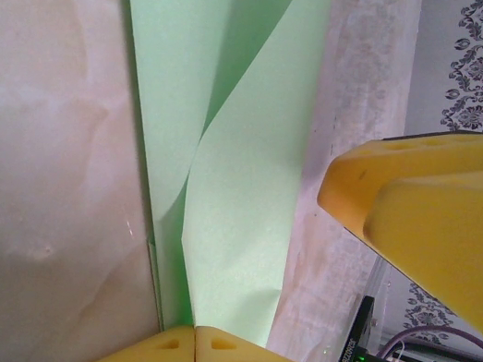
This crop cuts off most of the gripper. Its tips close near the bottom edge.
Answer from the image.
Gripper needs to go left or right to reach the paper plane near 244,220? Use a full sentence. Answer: To center on the paper plane near 244,220, the arm must translate right.
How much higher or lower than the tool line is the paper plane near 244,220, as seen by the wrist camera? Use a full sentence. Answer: In the end effector frame, the vertical misalignment between the approach axis and the paper plane near 244,220 is 1.9 cm up.
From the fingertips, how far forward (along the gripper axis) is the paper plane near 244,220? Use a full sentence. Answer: Projected onto the approach axis, the distance from the fingertips to the paper plane near 244,220 comes to 3.3 cm.
